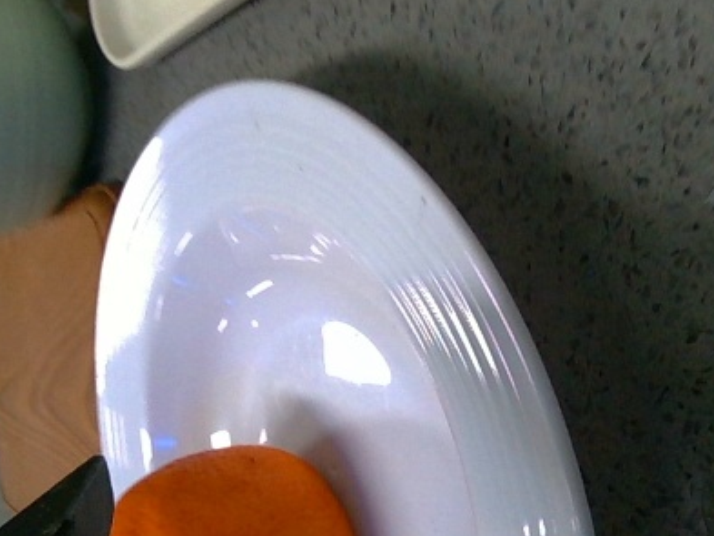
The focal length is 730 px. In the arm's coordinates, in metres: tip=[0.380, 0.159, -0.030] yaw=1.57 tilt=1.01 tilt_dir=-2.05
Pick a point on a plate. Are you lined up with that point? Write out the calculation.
Plate: pixel (515, 471)
Where the gripper would land if lowered straight down: (527, 441)
Error right in the image ≈ -0.003 m
Error up in the image ≈ -0.006 m
Image right, in the arm's axes = (cos(yaw), sin(yaw)) = (cos(1.57), sin(1.57)) = (0.001, 1.000)
Image up, in the arm's axes = (-sin(yaw), cos(yaw)) = (-1.000, 0.001)
Move = error right · image right + error up · image up = -0.003 · (0.001, 1.000) + (-0.006) · (-1.000, 0.001) = (0.006, -0.003) m
Target = tip + move = (0.380, 0.159) + (0.006, -0.003) = (0.386, 0.156) m
Length of the move = √(0.006² + (-0.003)²) = 0.007 m
Lined up (within 0.02 m)? 0.007 < 0.02, so yes
